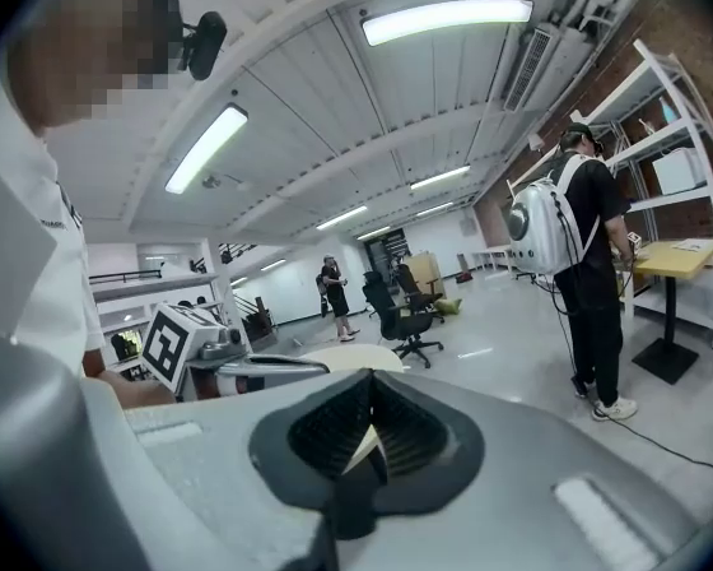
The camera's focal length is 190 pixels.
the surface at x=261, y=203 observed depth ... 299cm
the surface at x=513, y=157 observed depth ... 263cm
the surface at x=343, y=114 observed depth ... 166cm
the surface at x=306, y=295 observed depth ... 476cm
